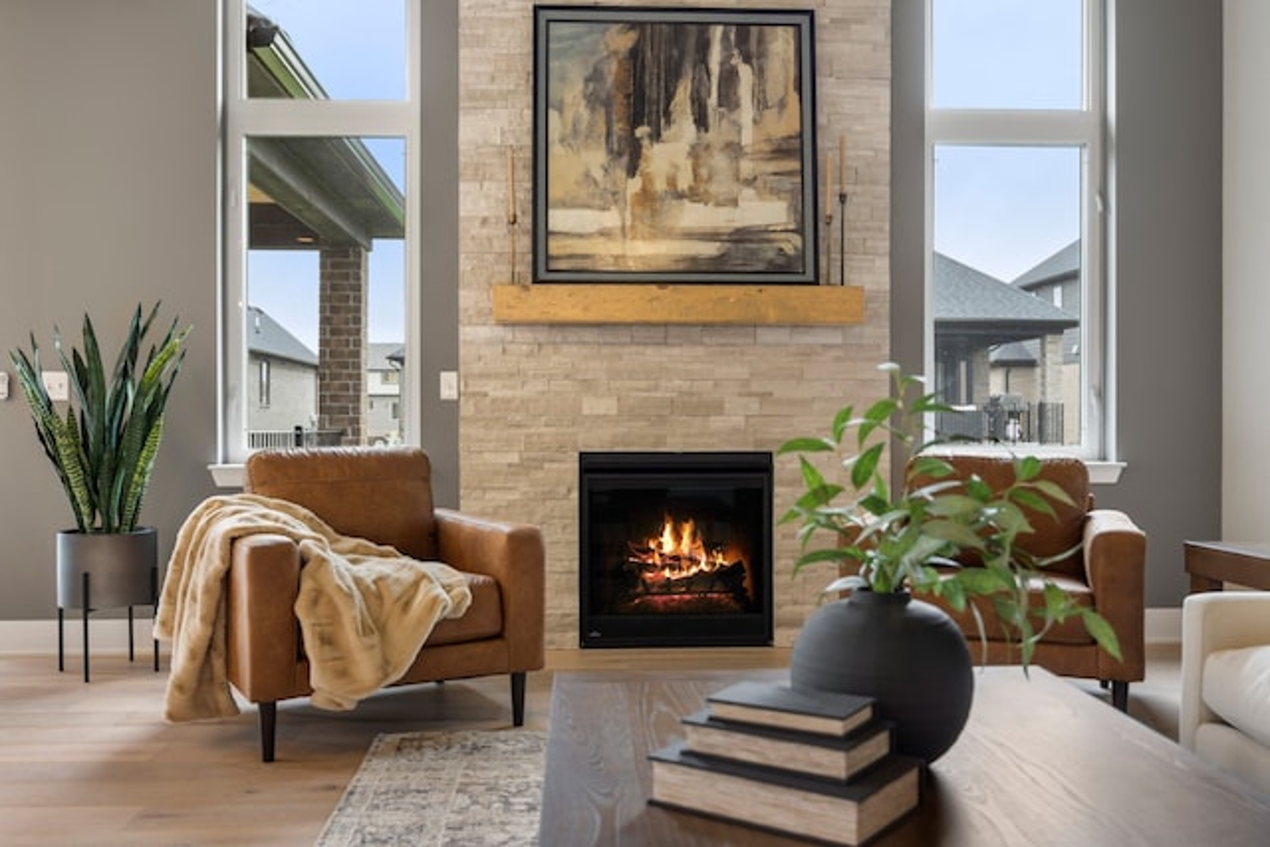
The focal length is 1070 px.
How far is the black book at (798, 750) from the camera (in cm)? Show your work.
Edges: (683, 739), (890, 752)
Real size ~ 26.9 cm
Size in pixels = sqrt((890 - 683)**2 + (752 - 739)**2) = 207 px
Distance = focal length * real size / size in pixels = 1070 * 26.9 / 207 = 139.0 cm
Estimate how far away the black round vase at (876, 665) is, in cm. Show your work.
Edges: (806, 618), (966, 722)
Real size ~ 27.5 cm
Size in pixels = sqrt((966 - 806)**2 + (722 - 618)**2) = 191 px
Distance = focal length * real size / size in pixels = 1070 * 27.5 / 191 = 154.1 cm
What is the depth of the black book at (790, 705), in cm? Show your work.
Edges: (709, 696), (869, 720)
Real size ~ 21.5 cm
Size in pixels = sqrt((869 - 709)**2 + (720 - 696)**2) = 162 px
Distance = focal length * real size / size in pixels = 1070 * 21.5 / 162 = 142.0 cm
